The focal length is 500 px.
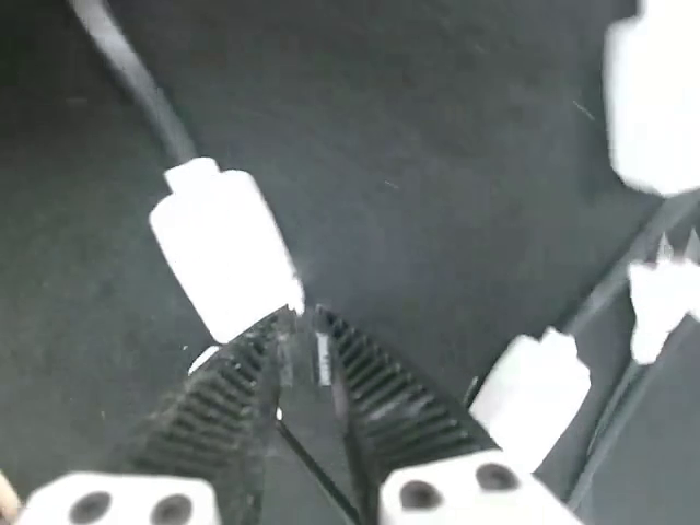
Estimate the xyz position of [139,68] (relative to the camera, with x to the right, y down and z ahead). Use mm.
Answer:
(-59, -54, 144)

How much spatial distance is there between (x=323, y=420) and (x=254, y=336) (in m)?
0.098

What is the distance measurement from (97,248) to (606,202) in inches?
6.88

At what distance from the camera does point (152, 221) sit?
6.37 inches

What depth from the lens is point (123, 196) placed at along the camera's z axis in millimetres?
158

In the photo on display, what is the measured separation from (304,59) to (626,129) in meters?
0.100

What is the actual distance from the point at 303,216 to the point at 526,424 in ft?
0.388

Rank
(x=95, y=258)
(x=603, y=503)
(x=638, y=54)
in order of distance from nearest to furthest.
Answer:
(x=638, y=54) < (x=95, y=258) < (x=603, y=503)

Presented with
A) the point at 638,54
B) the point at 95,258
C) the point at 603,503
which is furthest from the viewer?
the point at 603,503

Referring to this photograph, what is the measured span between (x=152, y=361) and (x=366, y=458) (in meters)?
0.122

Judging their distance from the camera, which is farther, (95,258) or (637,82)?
(95,258)

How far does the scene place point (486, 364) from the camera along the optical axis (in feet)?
0.656

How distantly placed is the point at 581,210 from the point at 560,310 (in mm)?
40

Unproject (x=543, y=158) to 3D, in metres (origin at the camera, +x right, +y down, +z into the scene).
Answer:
(0.067, -0.033, 0.167)

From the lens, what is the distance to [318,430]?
20.3 cm

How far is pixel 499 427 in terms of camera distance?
192 mm

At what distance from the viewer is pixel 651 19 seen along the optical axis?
0.462 feet

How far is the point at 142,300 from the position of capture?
17.2 centimetres

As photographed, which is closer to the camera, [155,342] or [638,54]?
[638,54]

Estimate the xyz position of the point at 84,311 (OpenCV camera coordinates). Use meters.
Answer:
(-0.089, 0.019, 0.171)

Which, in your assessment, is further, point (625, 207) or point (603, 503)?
point (603, 503)

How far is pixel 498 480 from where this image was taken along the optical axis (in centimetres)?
7.8

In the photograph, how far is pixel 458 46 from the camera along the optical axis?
15.0 centimetres
